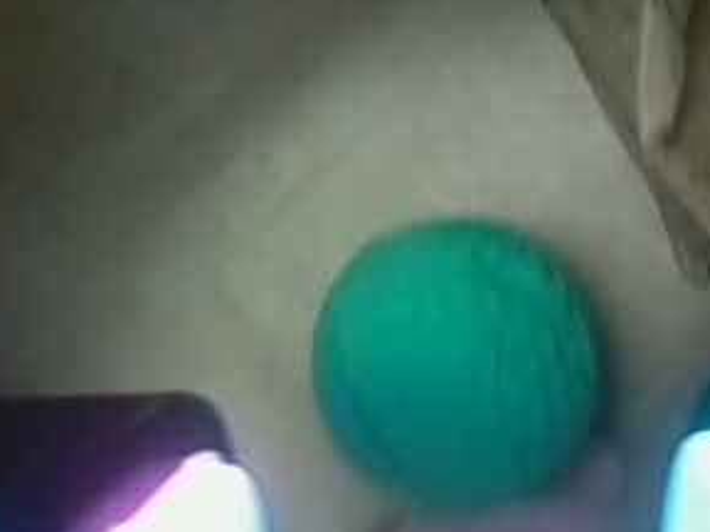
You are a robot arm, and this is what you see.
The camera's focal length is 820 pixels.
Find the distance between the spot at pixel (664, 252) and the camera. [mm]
127 millimeters.

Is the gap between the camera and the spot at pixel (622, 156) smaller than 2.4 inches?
no

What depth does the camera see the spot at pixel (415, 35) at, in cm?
The camera is 13.7 centimeters from the spot at pixel (415, 35).

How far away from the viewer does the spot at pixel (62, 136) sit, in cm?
The spot at pixel (62, 136) sits about 13.7 centimeters away.

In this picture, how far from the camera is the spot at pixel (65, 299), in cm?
That's 15.3 centimeters.

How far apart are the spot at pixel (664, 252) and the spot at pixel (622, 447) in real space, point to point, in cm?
About 3.1 centimeters, straight-line.

